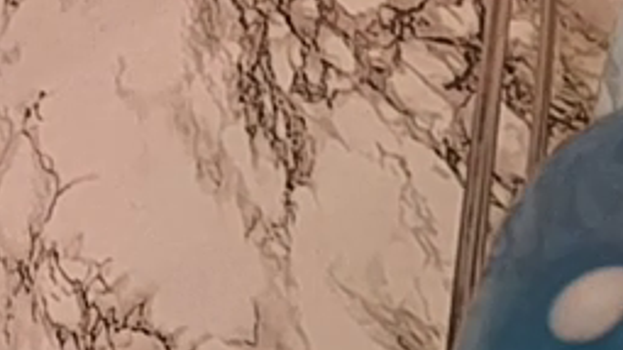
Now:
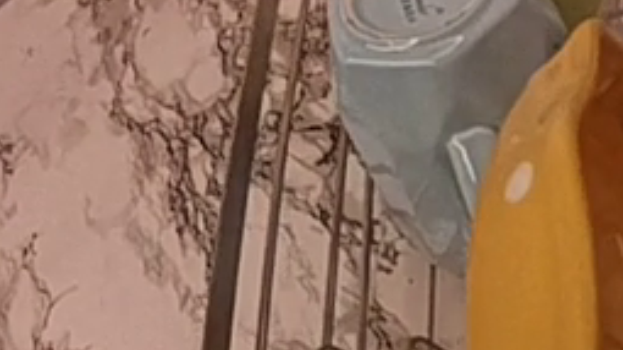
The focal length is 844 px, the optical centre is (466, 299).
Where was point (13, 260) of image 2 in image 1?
[9, 121]
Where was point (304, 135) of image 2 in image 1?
[429, 46]
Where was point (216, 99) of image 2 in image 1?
out of view
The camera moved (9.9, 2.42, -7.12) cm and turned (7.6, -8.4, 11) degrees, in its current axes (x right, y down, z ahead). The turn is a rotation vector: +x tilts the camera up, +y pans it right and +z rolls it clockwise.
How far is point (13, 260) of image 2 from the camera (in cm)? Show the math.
Same point in image 1: (9, 121)
Lens distortion: too large to triangulate
Estimated depth: about 42.8 cm
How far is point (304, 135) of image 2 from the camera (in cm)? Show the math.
Same point in image 1: (429, 46)
Lens distortion: too large to triangulate
Estimated depth: about 40.6 cm
